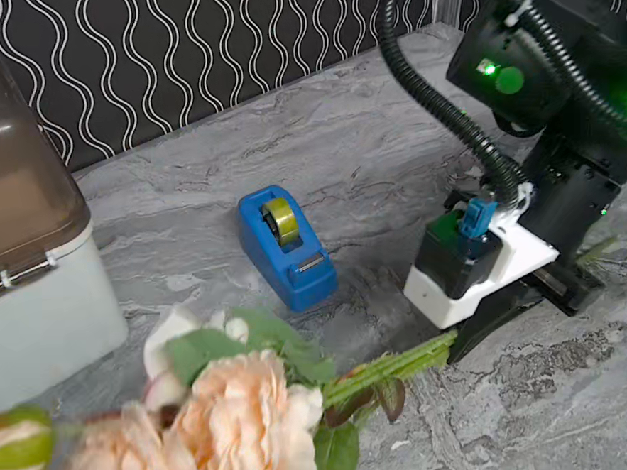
Query: vertically in the picture, does the blue tape dispenser go down or up to reach the peach flower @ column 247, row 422?
Result: Down.
Query: From where the camera sits, is the blue tape dispenser farther or closer than the peach flower?
Result: Farther.
Query: Is the blue tape dispenser less wide than 10 centimetres?
Result: Yep.
